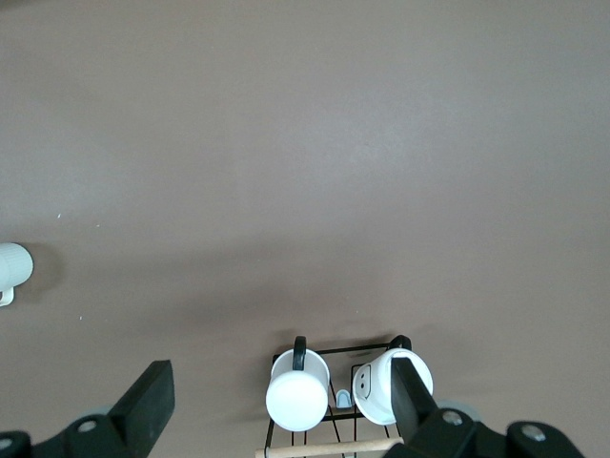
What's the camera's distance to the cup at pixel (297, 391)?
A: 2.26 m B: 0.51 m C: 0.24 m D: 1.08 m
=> B
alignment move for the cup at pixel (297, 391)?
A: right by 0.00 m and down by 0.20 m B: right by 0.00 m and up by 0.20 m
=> A
